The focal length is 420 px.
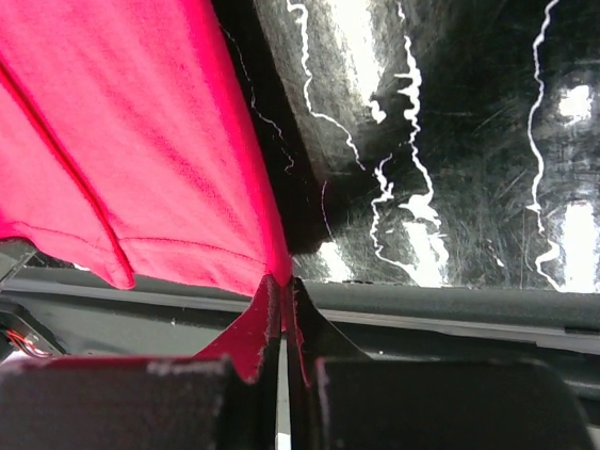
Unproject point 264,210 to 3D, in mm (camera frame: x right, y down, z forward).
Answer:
(-11, -4, 129)

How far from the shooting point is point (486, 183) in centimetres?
10.9

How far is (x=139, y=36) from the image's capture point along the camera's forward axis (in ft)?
0.37

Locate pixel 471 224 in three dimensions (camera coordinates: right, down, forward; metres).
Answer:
(0.048, 0.000, 0.119)

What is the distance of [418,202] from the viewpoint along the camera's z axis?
0.399 feet

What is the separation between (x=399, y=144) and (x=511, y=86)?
0.03m

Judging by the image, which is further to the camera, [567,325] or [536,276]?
[567,325]

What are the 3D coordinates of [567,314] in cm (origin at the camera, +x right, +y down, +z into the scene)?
(9.3, 3.1, 14.6)

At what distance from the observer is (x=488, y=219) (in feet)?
0.38

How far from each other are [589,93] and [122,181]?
0.497 feet

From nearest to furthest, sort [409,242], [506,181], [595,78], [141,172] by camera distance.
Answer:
[595,78] → [506,181] → [409,242] → [141,172]

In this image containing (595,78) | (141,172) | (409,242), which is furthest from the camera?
(141,172)

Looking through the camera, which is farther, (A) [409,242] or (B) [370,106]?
(A) [409,242]

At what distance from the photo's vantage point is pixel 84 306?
1.012 feet

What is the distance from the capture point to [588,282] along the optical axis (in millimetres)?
116

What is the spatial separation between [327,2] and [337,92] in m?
0.02

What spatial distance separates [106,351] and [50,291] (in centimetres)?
7.2

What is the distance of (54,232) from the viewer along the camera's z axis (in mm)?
222

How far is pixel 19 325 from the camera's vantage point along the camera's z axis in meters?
0.40

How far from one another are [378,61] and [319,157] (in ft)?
0.11

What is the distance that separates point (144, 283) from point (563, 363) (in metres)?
0.22

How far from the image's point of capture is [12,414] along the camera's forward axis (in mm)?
31
